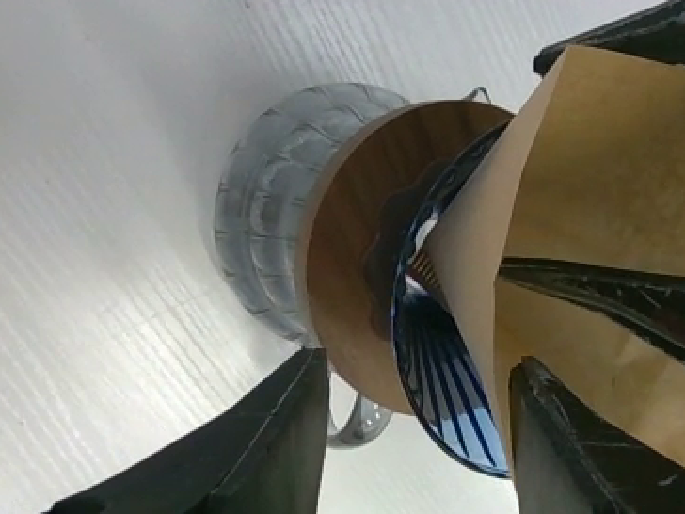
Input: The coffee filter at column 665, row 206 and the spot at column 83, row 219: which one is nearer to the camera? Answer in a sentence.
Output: The nearer to the camera, of the coffee filter at column 665, row 206 and the spot at column 83, row 219, is the coffee filter at column 665, row 206.
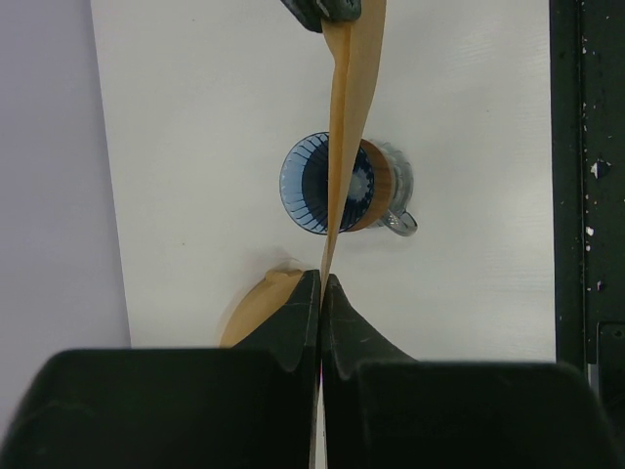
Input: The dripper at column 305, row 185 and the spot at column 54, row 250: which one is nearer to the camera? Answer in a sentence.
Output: The nearer to the camera, of the dripper at column 305, row 185 and the spot at column 54, row 250, is the dripper at column 305, row 185.
